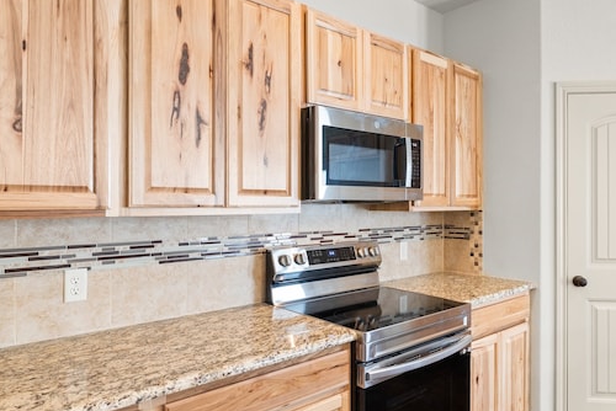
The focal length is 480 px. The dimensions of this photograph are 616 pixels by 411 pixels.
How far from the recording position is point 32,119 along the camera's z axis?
1338 mm

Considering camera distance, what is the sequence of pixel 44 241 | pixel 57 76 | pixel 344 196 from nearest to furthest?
1. pixel 57 76
2. pixel 44 241
3. pixel 344 196

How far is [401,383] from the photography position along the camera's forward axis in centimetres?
193

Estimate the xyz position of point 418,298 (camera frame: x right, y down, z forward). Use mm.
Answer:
(552, 466, 2386)

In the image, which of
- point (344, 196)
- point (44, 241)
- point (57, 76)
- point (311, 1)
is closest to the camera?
point (57, 76)

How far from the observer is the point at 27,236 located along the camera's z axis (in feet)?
5.30

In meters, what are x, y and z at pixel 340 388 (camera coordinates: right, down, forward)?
(0.12, 0.68, 1.76)

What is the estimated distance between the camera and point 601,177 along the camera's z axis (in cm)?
276

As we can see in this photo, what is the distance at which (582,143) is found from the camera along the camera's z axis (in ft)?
9.07

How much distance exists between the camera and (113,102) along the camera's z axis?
1498mm

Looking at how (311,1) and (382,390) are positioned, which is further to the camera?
(311,1)

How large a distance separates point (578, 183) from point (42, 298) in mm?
2775

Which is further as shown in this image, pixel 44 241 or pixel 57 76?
pixel 44 241

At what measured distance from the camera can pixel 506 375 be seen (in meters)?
2.61

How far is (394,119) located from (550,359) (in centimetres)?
172

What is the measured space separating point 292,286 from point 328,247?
11.5 inches

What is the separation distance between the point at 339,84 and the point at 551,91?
1439mm

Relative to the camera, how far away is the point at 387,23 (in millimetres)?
2918

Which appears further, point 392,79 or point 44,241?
point 392,79

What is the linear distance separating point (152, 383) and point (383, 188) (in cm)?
138

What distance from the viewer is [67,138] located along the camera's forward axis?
1.40m

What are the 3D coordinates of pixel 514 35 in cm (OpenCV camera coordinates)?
(126, -104, 290)

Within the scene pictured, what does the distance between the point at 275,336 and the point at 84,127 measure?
3.10 feet
